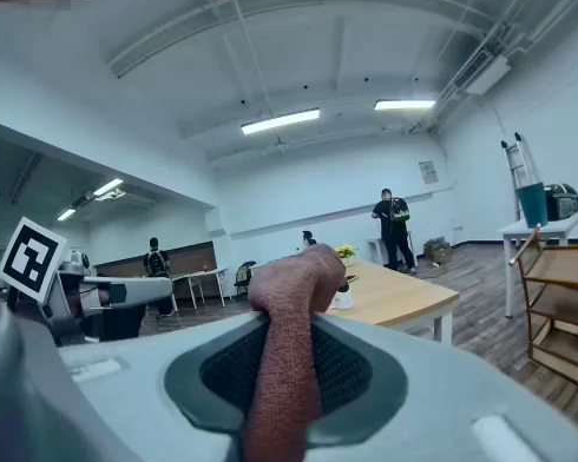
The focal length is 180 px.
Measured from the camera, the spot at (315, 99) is 95.8 in away.
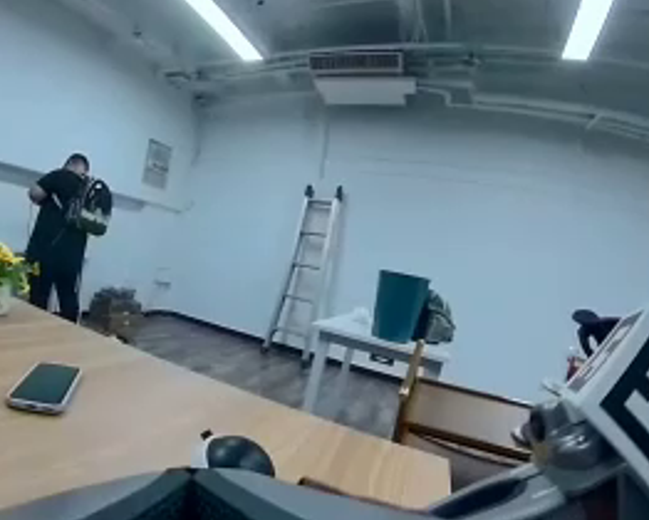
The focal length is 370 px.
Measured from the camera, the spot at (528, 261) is 147.1 in away.
